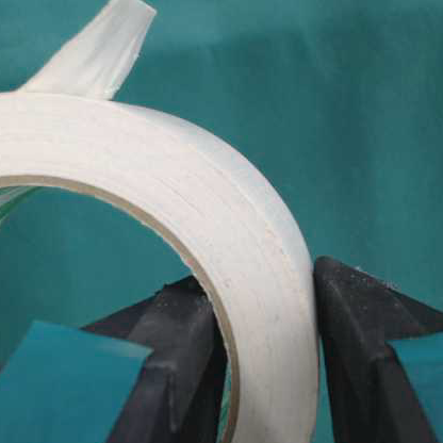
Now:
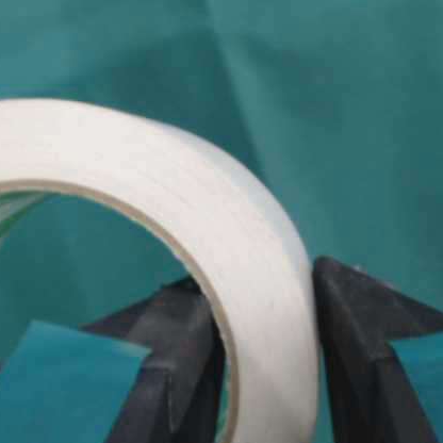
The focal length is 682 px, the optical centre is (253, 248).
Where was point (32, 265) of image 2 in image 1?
hidden
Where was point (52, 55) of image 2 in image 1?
[312, 21]
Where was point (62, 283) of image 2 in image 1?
hidden
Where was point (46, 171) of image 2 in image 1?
moved
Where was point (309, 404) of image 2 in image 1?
moved
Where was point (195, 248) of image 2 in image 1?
moved
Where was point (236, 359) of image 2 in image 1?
moved
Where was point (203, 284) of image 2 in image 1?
moved
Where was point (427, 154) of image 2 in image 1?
out of view
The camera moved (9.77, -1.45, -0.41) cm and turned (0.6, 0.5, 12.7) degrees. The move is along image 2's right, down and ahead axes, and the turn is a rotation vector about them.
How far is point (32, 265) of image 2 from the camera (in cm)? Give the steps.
Same point in image 1: hidden, so can't triangulate
Depth: about 34.3 cm
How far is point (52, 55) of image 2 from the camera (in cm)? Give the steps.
Same point in image 1: (312, 21)
Lens distortion: small
Corrected for the turn = (312, 21) rotated by (-0.6, -0.5, -12.7) degrees = (256, 22)
Disparity in x = 256 - 52 = 204 px
Pixels from centre = 256 - 253 = 3 px
Depth = (focal length * move right - pixels from centre * move ahead) / disparity = (682 * 9.77 - 3 * (-0.41)) / 204 = (6663.14 - (-1.23)) / 204 = 6664.37 / 204 = 32.7 cm
